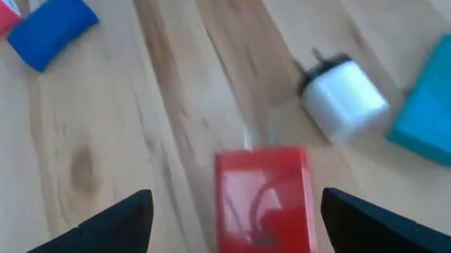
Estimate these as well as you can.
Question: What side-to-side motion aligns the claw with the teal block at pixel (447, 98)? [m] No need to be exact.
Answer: 0.10m right.

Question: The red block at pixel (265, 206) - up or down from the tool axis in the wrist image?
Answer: Down.

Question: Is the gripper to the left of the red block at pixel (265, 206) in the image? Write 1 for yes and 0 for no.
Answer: 1

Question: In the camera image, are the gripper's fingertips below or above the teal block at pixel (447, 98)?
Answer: Below.

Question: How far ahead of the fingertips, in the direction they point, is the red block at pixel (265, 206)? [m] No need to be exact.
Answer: 0.02m.

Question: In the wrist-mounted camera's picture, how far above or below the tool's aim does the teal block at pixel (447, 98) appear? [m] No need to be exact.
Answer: 0.03m up.

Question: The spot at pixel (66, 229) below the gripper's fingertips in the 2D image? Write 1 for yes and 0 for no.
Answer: 1.

